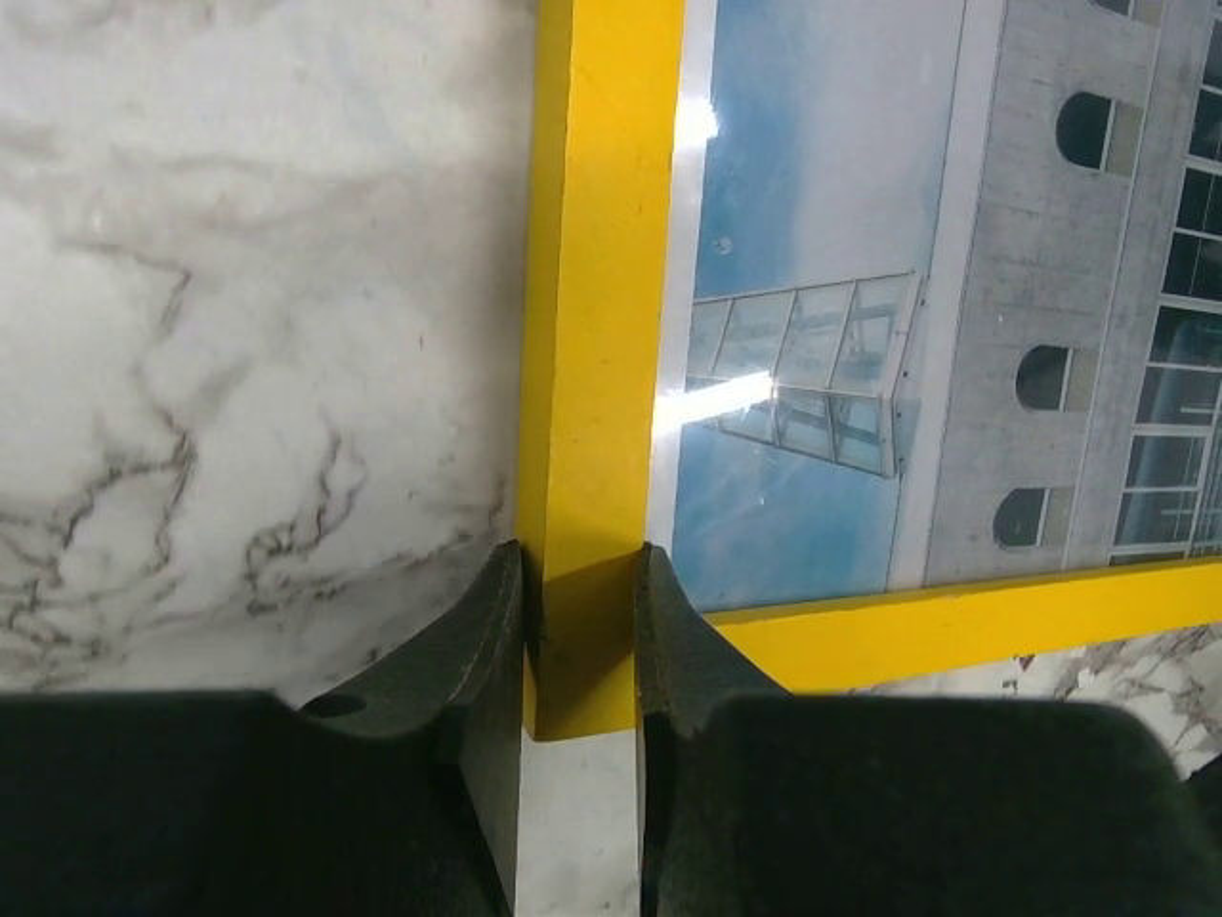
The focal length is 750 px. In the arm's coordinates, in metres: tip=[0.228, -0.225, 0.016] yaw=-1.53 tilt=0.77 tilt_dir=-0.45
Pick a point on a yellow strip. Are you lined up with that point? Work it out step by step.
Yellow strip: at (608, 52)
Going straight down, the gripper lands at: (583, 562)
Gap right in the picture ≈ 0.004 m
Gap up in the picture ≈ 0.092 m
Picture right, in the arm's axes = (cos(yaw), sin(yaw)) = (cos(-1.53), sin(-1.53)) = (0.041, -0.999)
Picture up, in the arm's axes = (-sin(yaw), cos(yaw)) = (0.999, 0.041)
Move = gap right × picture right + gap up × picture up = 0.004 × (0.041, -0.999) + 0.092 × (0.999, 0.041) = (0.092, 0.000) m
Goal = tip + move = (0.228, -0.225) + (0.092, 0.000) = (0.320, -0.225) m
Length of the move = √(0.092² + 0.000²) = 0.092 m
Lined up (within 0.02 m)? 0.092 ≥ 0.02, so no
